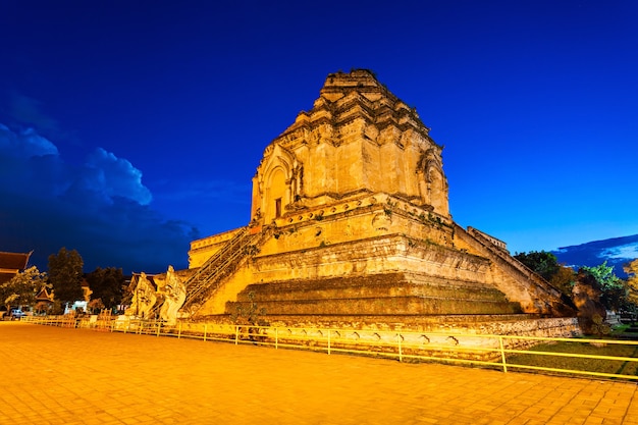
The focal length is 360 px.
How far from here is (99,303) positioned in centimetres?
5425

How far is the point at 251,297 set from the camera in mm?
17500

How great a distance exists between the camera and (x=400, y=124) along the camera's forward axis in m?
24.5

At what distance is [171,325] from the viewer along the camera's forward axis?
1675 centimetres

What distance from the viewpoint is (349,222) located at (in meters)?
17.4

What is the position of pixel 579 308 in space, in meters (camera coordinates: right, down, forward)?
(12.18, 4.48, 16.70)

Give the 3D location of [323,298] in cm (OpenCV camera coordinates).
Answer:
(19, 358, 1495)

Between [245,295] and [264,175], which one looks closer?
[245,295]

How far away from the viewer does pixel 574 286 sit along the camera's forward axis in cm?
1698

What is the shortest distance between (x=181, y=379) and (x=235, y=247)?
16.0 metres

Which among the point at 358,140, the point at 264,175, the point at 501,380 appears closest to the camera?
the point at 501,380

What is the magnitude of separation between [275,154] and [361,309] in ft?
49.6

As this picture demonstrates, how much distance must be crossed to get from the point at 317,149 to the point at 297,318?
12687mm

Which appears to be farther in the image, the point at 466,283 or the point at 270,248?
the point at 270,248

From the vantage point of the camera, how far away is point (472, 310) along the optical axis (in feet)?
47.7

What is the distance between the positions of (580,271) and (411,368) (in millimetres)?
13730

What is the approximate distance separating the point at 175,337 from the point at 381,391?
12143 mm

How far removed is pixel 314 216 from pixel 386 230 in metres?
4.64

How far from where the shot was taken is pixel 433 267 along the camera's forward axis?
52.0 ft

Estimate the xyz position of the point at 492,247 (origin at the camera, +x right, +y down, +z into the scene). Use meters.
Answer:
(9.85, 1.96, 20.23)

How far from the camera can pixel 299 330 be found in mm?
13227

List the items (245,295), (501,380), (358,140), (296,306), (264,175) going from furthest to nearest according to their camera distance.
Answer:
(264,175) → (358,140) → (245,295) → (296,306) → (501,380)

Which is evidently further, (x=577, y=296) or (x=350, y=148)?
(x=350, y=148)
